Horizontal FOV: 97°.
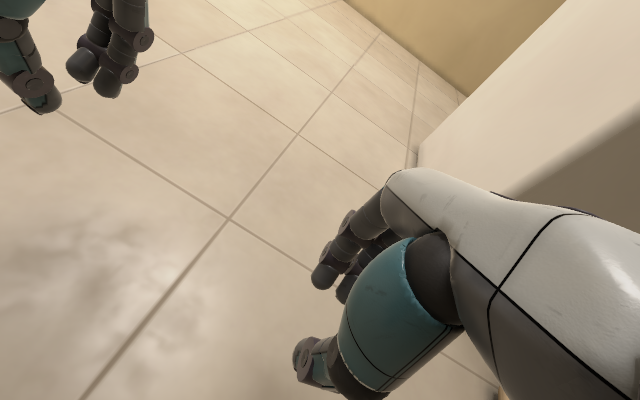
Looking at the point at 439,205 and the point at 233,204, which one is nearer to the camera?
the point at 439,205

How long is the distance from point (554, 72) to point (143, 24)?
0.638 m

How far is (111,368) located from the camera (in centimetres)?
27.1

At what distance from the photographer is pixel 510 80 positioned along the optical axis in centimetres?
64.4

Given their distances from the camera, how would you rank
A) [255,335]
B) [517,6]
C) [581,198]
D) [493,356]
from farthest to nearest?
[517,6], [581,198], [255,335], [493,356]

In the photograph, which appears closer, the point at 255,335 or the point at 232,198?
the point at 255,335

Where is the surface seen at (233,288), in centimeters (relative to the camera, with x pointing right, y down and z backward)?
(-11.3, 11.6, -37.3)

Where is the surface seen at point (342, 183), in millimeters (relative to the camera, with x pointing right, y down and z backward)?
(49, -36, -628)

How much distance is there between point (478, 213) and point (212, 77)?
66.2 centimetres

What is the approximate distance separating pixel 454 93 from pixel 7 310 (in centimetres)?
199.8

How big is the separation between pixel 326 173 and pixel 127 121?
0.366m

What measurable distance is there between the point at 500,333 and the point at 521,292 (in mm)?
11

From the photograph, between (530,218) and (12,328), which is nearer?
(530,218)

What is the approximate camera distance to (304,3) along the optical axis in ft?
4.248

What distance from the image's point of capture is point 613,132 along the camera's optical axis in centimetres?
35.1

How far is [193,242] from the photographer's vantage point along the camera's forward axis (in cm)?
38.3

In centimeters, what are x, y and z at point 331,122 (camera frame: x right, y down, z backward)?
(3.1, -20.8, -76.5)

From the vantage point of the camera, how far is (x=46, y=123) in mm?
379

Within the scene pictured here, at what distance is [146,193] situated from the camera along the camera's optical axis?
15.37 inches

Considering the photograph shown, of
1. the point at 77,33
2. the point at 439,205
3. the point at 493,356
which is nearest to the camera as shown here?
the point at 493,356

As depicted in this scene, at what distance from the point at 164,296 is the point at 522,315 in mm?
357

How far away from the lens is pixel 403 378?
0.342ft

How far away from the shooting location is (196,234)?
391 mm
